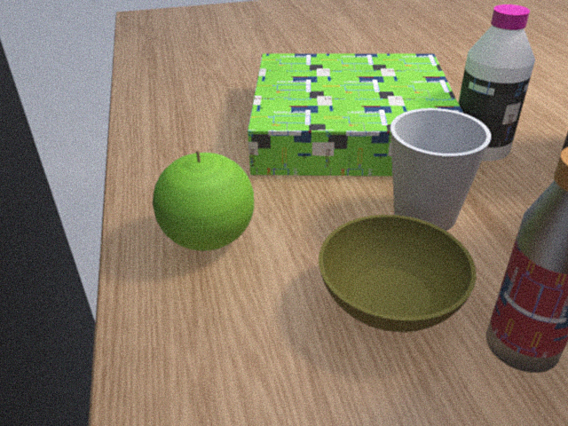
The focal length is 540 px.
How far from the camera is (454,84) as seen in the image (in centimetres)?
68.0

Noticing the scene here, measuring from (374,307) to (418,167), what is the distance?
0.110 m

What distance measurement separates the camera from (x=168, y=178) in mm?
401

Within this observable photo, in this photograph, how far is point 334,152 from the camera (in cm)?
50.4

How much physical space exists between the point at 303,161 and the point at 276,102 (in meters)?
0.071

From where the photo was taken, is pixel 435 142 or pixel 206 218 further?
pixel 435 142

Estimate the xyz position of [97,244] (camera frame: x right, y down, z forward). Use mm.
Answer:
(-613, 103, 1784)

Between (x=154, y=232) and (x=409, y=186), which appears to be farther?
(x=154, y=232)

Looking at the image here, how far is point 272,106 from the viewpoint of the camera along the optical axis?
53.2cm

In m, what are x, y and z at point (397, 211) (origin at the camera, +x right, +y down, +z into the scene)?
(0.095, -0.001, 0.458)

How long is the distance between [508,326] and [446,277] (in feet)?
0.211

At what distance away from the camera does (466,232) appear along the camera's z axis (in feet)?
1.474

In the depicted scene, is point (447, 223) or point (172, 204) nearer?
point (172, 204)

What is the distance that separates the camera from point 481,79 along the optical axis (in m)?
0.495

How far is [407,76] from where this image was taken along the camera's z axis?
58.3 cm

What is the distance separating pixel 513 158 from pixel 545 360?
10.32 inches

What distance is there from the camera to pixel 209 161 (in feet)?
1.335

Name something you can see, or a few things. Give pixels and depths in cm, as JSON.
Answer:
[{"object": "bottle", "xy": [499, 77], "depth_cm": 48.5}, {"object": "bowl", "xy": [396, 272], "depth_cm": 40.8}, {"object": "box", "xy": [337, 110], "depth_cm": 52.2}]
